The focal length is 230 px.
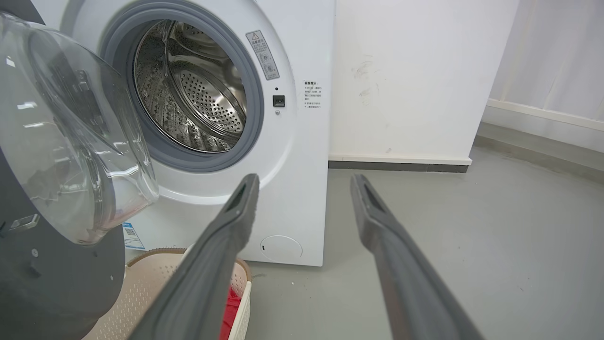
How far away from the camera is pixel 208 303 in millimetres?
63

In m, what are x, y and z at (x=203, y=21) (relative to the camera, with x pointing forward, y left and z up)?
(0.391, 0.162, 0.248)

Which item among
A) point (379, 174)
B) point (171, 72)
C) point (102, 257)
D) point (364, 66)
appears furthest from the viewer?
point (379, 174)

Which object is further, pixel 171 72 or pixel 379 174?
pixel 379 174

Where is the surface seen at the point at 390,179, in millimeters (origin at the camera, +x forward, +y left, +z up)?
(1093, -426, -51)

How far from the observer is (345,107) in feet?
3.365

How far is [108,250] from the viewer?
0.248 meters

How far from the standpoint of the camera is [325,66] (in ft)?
1.278

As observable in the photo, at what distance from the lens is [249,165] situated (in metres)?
0.527

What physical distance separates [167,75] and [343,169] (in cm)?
84.1

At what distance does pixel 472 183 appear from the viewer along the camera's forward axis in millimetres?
1046

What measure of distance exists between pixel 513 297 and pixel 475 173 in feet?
2.239

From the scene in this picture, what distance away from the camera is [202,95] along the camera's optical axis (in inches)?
33.55

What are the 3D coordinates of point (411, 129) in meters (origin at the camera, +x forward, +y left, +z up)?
(1.041, -0.498, 0.173)

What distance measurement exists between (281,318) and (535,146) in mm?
1605

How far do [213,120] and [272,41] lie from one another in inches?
22.70

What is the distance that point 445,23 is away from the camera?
839 mm

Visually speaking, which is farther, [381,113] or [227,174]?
[381,113]

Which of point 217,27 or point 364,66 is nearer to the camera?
point 217,27

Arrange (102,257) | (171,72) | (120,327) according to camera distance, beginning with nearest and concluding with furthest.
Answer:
(102,257)
(120,327)
(171,72)

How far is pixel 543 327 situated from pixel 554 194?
731mm

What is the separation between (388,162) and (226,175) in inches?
32.25

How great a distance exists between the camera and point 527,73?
125.0 cm
